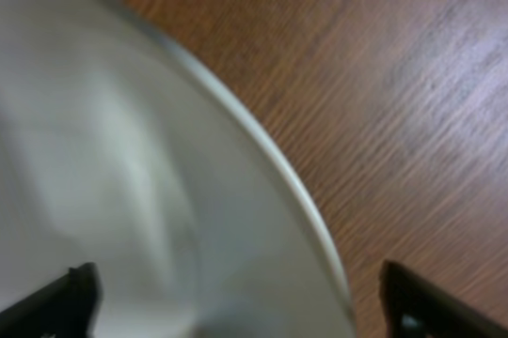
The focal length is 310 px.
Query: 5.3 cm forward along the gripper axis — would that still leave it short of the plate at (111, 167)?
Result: no
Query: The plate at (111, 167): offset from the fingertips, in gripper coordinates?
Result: left by 4 cm, up by 3 cm and forward by 2 cm
